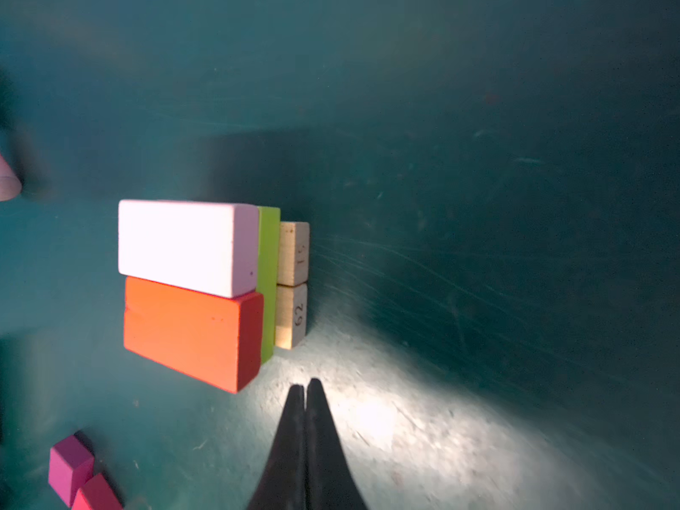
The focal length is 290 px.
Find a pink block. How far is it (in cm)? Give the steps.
Pixel: (70, 457)
Edges: (51, 449), (83, 484)
Span in the image = sqrt((83 - 51)^2 + (484 - 449)^2) = 47 px
Actual span: about 3.5 cm
Depth = focal length * actual span / span in the image = 290 * 3.5 / 47 = 21.6 cm
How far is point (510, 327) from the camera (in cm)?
9.8
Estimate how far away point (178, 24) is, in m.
0.163
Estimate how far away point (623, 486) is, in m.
0.086
